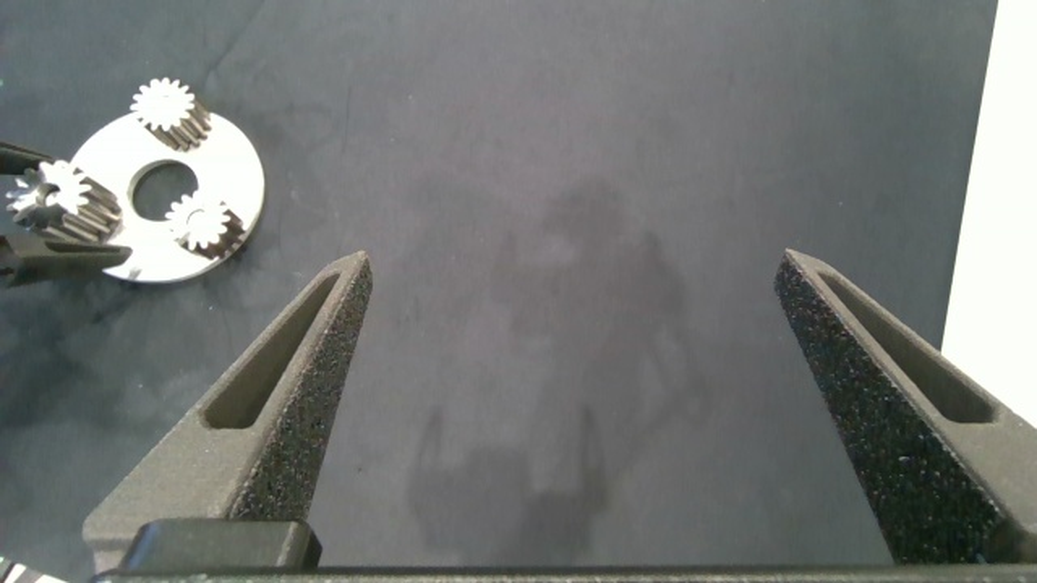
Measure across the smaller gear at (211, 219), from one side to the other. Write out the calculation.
True size ≈ 3.9 cm
Edge pixels: (184, 247), (226, 205)
Apparent size = sqrt((226 - 184)^2 + (247 - 205)^2) = 59 px
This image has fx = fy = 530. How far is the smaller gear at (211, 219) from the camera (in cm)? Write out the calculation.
Depth = focal length * true size / apparent size = 530 * 3.9 / 59 = 35.0 cm
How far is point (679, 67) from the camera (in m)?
0.452
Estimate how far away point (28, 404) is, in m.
0.348
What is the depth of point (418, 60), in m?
0.434
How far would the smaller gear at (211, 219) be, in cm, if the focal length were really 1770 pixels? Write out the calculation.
Depth = focal length * true size / apparent size = 1770 * 3.9 / 59 = 117.0 cm
